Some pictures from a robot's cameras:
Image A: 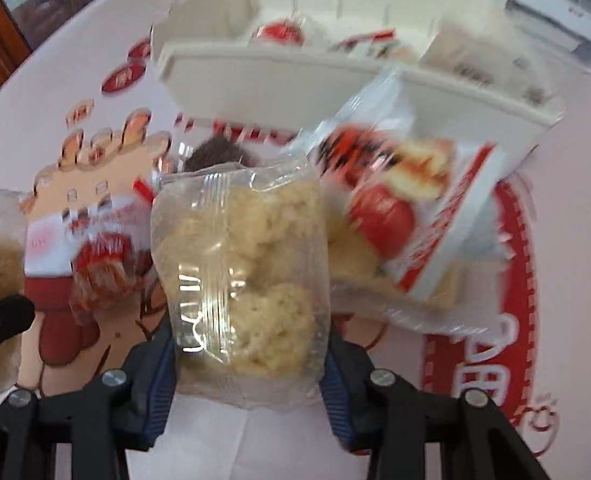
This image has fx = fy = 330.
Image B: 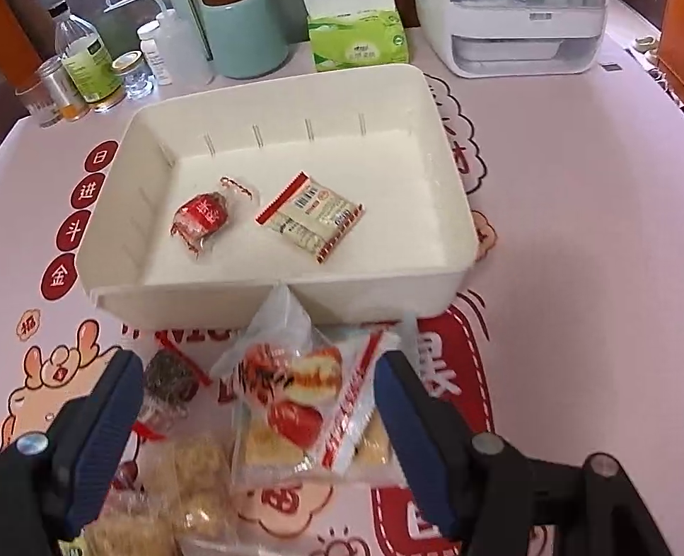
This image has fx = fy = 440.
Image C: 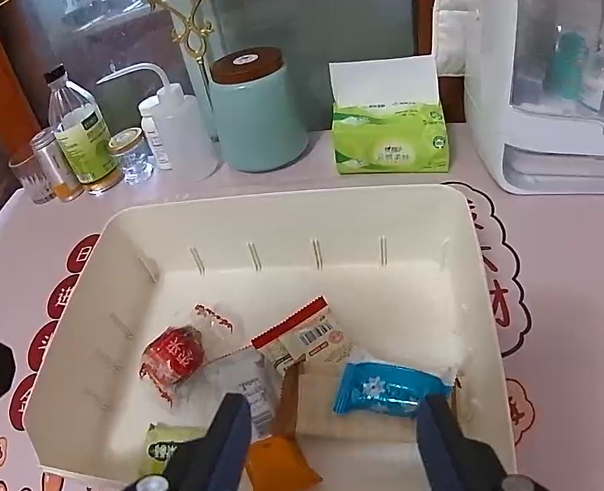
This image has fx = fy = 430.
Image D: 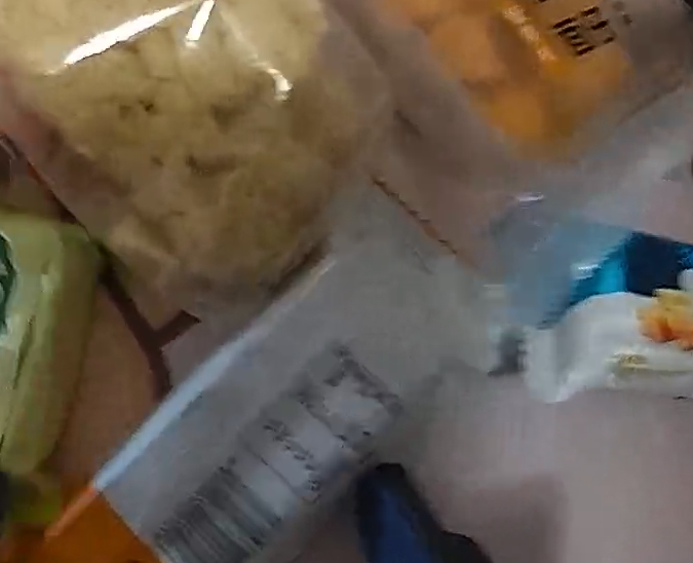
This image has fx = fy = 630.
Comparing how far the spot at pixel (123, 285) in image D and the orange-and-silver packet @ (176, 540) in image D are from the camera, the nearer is the orange-and-silver packet @ (176, 540) in image D.
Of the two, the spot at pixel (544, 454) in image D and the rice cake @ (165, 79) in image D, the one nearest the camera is the rice cake @ (165, 79) in image D.
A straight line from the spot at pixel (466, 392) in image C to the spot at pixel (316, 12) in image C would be 475mm long.
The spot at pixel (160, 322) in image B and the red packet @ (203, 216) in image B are 112mm apart.
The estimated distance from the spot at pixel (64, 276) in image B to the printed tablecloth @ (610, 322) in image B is 553mm.
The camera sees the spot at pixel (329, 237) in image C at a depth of 375mm.
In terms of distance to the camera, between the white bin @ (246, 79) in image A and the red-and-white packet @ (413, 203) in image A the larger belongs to the white bin.
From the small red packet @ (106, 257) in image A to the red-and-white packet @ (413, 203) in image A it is 177mm.
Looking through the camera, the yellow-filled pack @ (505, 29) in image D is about 121mm away.
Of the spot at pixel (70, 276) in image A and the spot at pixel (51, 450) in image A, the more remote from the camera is the spot at pixel (70, 276) in image A.
